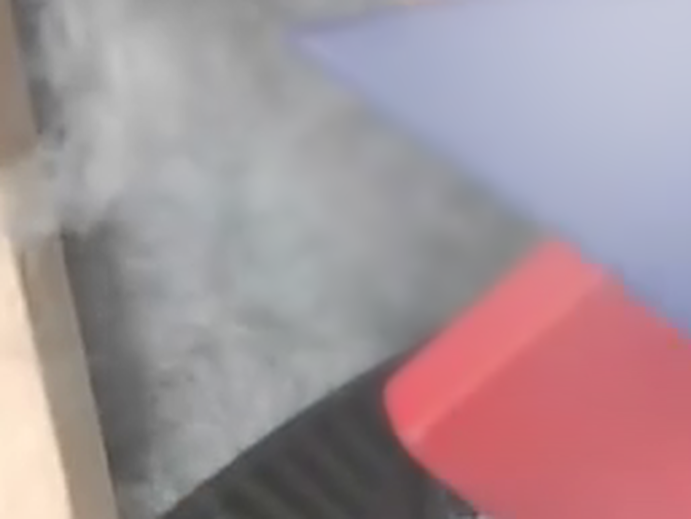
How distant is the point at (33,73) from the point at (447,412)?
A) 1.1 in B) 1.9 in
B
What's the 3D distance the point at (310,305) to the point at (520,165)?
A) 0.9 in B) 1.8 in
B
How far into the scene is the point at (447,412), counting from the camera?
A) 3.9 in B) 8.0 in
A
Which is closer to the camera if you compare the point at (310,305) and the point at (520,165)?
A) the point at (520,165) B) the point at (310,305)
A
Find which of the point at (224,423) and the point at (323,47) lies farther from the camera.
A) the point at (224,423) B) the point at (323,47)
A
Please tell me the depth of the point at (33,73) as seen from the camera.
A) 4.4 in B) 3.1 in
A
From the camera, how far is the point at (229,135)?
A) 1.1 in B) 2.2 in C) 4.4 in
C
